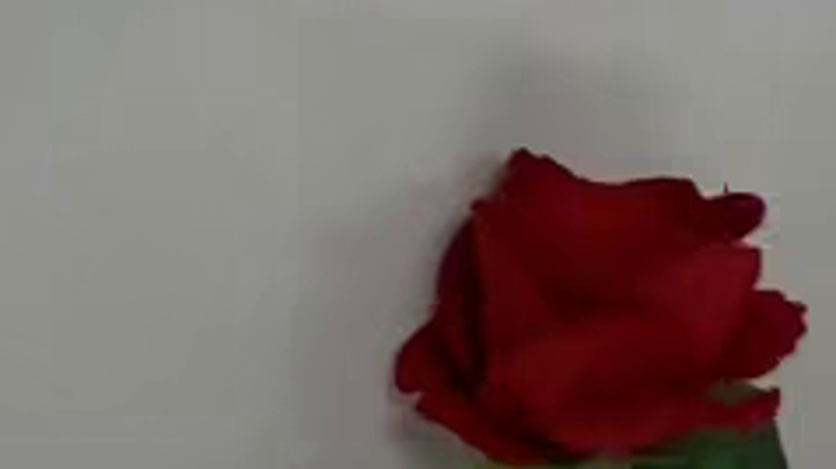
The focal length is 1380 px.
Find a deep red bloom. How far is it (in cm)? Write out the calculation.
Location: (550, 313)
Edges: (440, 294), (784, 355)
Apparent size = √((784 − 440)² + (355 − 294)²) = 349 px
True size ≈ 8.0 cm
Depth = focal length × true size / apparent size = 1380 × 8.0 / 349 = 31.6 cm
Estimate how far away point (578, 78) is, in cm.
34.7
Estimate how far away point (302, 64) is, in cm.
29.2
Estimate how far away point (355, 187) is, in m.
0.307
